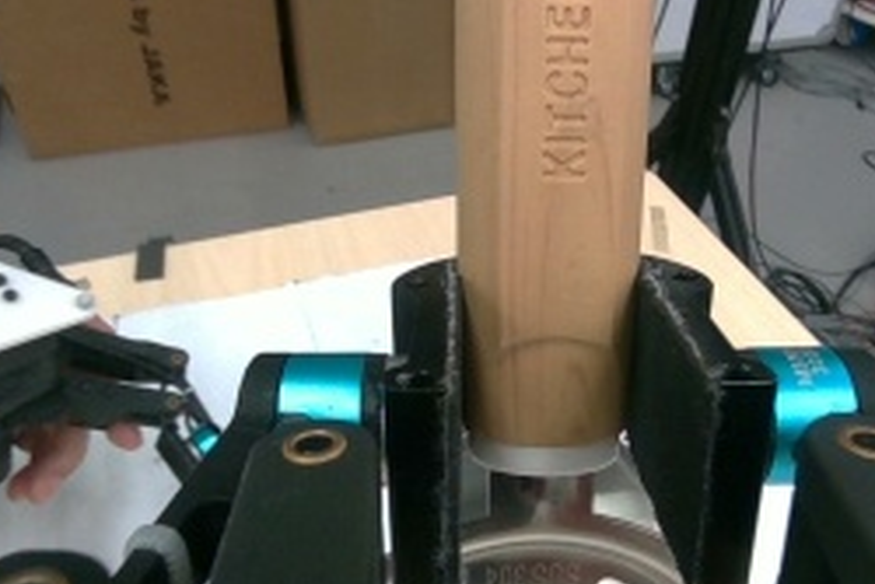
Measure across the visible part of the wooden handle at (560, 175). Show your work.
Actual span ≈ 2.2 cm
Edges: (464, 172), (642, 178)
Apparent span = √((642 − 464)² + (178 − 172)²) = 178 px
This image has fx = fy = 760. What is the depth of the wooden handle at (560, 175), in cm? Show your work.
Depth = focal length × actual span / apparent span = 760 × 2.2 / 178 = 9.4 cm
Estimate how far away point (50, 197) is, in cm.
174.1
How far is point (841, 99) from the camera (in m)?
2.248
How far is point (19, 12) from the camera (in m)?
1.600
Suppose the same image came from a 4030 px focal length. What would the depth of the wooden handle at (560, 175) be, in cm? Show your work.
Depth = focal length × actual span / apparent span = 4030 × 2.2 / 178 = 49.8 cm
